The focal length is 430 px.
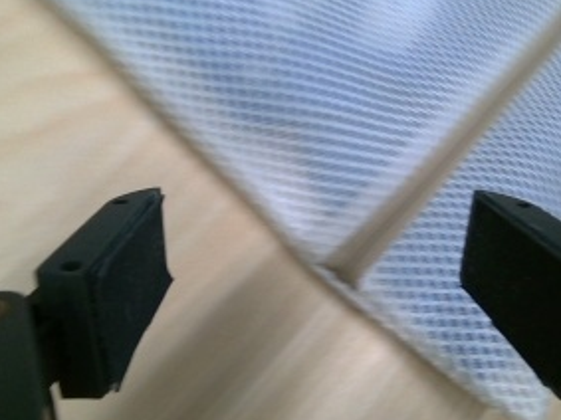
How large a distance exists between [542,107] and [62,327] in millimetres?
201

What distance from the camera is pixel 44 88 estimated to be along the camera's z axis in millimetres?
146

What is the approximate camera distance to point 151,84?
0.15 metres

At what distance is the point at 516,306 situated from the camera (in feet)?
0.28

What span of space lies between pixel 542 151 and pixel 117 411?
7.19 inches

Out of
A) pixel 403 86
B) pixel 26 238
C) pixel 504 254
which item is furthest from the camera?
pixel 403 86

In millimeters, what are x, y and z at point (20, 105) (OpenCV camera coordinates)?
(-85, -34, 142)

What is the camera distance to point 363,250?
5.77 inches

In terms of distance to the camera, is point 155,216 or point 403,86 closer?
point 155,216

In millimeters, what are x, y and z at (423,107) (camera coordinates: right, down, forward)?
(58, -41, 174)

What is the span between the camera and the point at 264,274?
0.472 ft

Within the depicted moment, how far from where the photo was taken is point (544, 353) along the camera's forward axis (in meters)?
0.08

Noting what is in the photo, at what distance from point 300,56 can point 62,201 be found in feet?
0.32

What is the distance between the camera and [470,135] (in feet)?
0.57

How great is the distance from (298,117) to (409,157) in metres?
0.05

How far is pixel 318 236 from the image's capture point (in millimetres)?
146

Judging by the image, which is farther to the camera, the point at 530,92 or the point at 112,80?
the point at 530,92

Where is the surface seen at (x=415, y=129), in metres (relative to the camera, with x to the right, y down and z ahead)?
(0.053, -0.032, 0.169)

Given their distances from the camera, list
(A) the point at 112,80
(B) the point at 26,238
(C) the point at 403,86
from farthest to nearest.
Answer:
1. (C) the point at 403,86
2. (A) the point at 112,80
3. (B) the point at 26,238

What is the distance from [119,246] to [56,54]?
0.11 meters

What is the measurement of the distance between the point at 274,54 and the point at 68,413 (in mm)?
134

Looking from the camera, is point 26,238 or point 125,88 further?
point 125,88

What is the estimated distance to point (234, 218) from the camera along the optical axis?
14.8 centimetres
